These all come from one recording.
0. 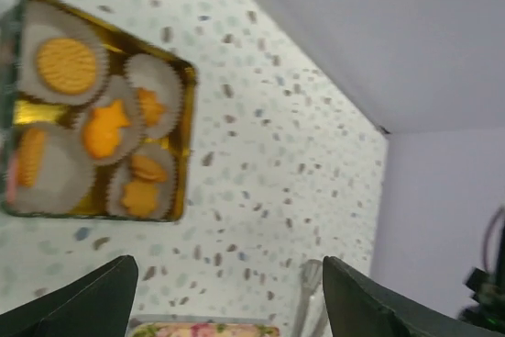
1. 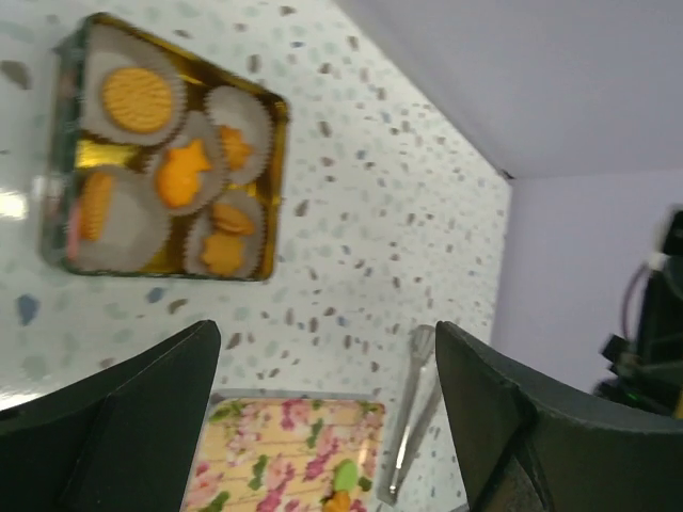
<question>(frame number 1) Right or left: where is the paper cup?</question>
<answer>left</answer>
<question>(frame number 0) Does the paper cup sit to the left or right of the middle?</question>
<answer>left</answer>
